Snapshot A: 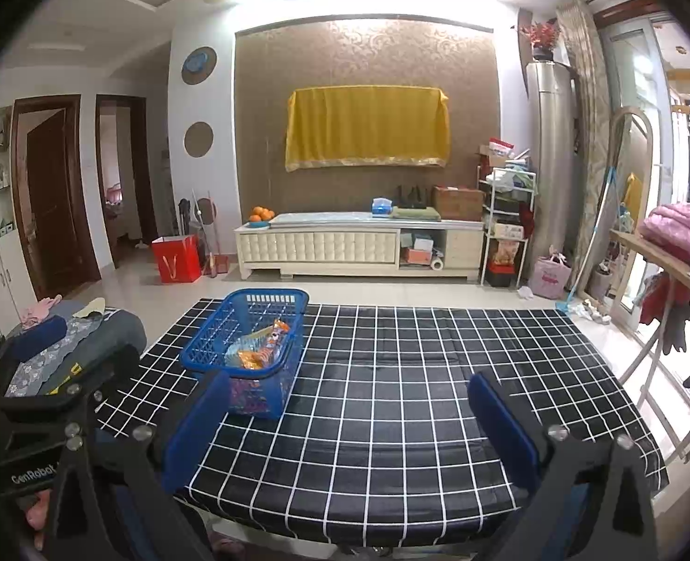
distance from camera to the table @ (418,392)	482 millimetres
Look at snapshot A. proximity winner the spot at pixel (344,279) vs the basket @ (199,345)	the basket @ (199,345)
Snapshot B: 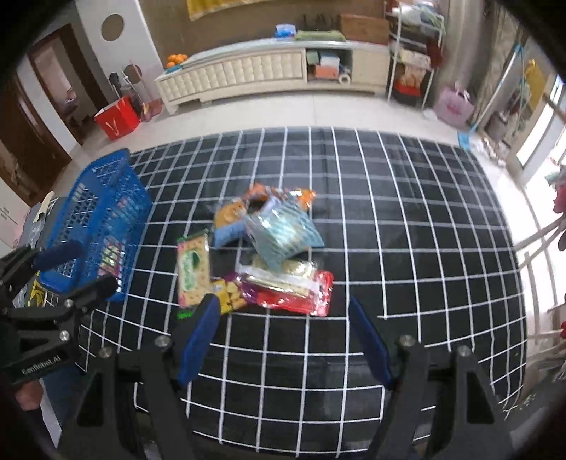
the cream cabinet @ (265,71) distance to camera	1158 millimetres
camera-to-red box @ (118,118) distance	1276 millimetres
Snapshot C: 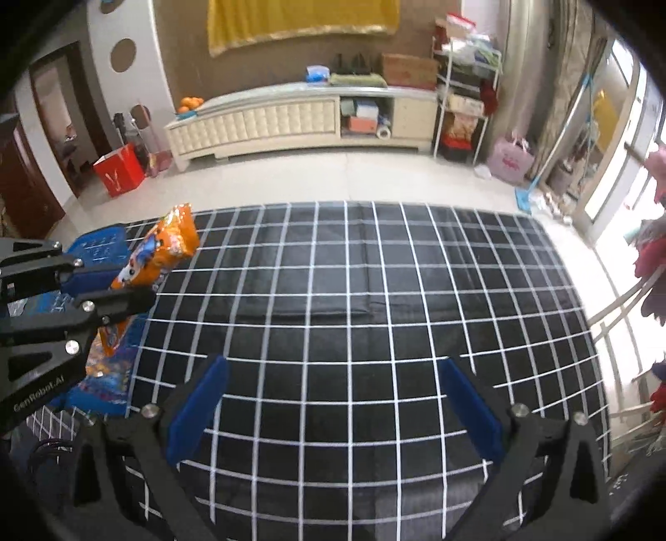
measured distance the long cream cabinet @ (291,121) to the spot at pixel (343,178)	510 millimetres
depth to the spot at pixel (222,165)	1433 millimetres
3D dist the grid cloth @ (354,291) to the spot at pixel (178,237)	253 millimetres
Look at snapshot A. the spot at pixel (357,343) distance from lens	632 millimetres
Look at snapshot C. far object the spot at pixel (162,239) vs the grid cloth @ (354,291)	the grid cloth @ (354,291)
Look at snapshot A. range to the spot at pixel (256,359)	485 millimetres
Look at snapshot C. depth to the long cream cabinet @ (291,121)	1274 millimetres
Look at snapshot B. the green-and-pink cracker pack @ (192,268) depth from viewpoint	286 millimetres
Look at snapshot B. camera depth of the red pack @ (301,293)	254 millimetres
